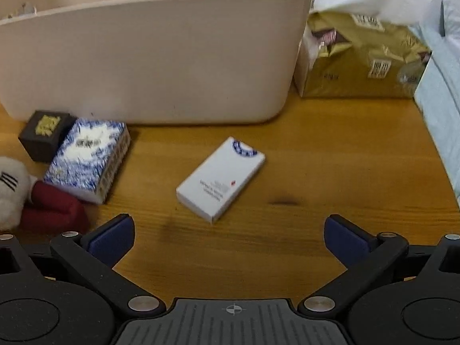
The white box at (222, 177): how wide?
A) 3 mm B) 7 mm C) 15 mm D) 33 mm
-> D
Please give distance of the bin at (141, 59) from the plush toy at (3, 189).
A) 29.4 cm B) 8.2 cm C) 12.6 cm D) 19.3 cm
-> C
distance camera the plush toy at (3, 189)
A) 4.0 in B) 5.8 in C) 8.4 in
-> B
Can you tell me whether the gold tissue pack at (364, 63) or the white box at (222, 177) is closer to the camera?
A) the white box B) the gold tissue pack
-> A
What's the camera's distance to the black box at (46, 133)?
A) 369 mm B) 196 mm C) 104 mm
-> B
